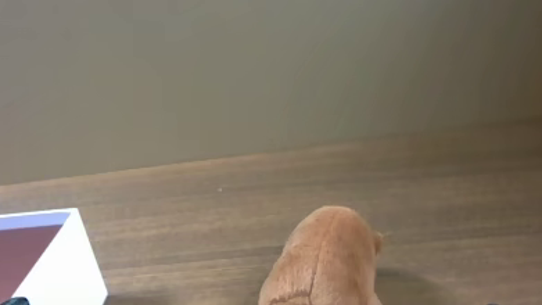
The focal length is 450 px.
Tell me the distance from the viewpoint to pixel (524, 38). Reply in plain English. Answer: The image puts pixel (524, 38) at a depth of 0.582m.
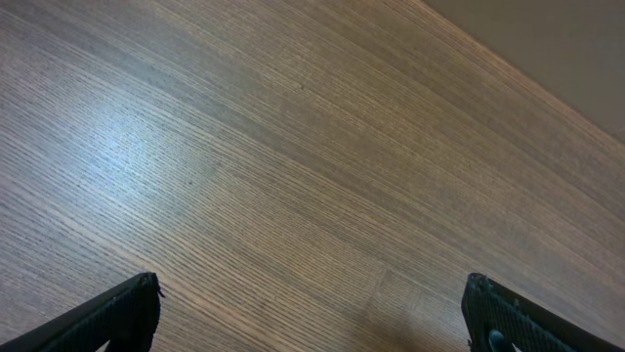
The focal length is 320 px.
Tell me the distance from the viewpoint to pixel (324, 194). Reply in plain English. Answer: The image puts pixel (324, 194) at a depth of 0.272m.
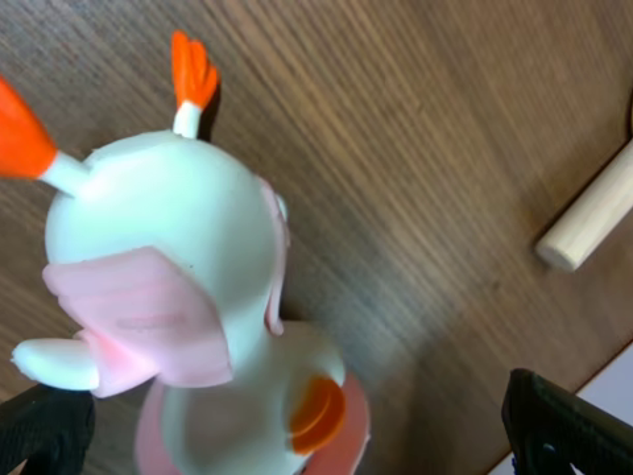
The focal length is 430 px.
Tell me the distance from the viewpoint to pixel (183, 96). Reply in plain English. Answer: The image puts pixel (183, 96) at a depth of 0.100m.
